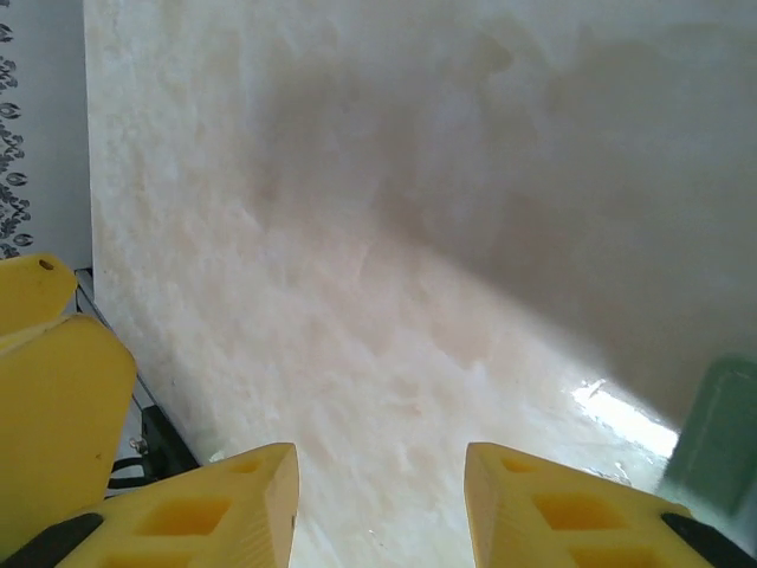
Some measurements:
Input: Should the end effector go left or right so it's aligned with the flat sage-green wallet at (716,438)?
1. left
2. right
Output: 2
